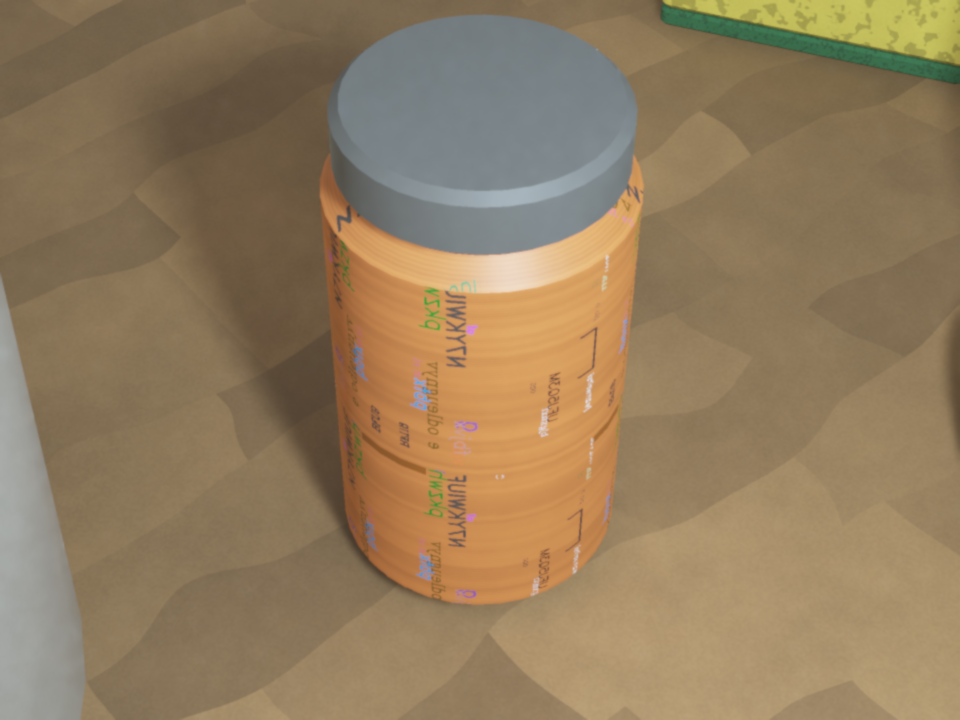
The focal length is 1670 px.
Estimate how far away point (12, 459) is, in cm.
29.1
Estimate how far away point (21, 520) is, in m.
0.298
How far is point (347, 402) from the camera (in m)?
0.343
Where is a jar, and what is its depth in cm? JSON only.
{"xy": [480, 300], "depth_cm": 30.0}
